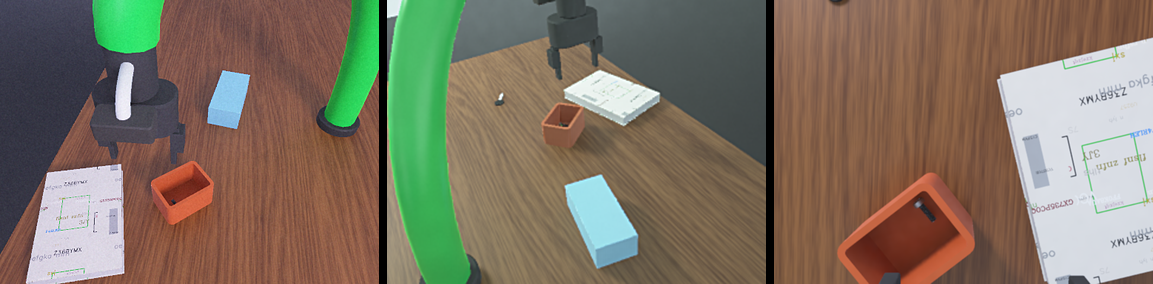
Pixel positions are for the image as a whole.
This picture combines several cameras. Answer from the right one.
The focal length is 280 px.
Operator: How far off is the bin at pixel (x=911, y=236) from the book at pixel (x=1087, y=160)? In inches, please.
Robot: 6.9 in.
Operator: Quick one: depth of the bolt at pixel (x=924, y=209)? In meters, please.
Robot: 0.256 m.
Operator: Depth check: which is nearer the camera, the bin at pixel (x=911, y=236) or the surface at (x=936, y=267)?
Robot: The surface at (x=936, y=267).
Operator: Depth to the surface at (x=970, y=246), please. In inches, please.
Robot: 8.6 in.
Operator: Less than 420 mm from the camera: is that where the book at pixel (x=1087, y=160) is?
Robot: Yep.
